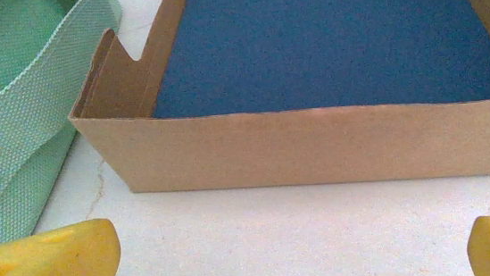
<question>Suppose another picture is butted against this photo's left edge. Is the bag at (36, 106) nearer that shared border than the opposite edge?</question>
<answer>Yes.</answer>
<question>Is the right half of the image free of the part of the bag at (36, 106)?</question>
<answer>Yes.</answer>
